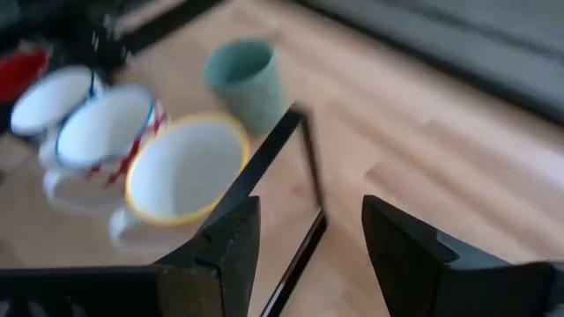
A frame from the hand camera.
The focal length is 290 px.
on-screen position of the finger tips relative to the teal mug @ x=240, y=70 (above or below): below
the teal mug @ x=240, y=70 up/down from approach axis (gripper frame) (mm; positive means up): +33
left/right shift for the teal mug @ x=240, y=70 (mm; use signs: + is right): -75
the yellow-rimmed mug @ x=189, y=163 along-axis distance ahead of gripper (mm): 83
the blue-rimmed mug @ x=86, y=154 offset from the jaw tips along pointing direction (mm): 108
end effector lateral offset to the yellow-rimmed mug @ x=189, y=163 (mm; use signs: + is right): -77
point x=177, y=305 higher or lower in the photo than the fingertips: lower
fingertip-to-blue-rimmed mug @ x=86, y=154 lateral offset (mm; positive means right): -163
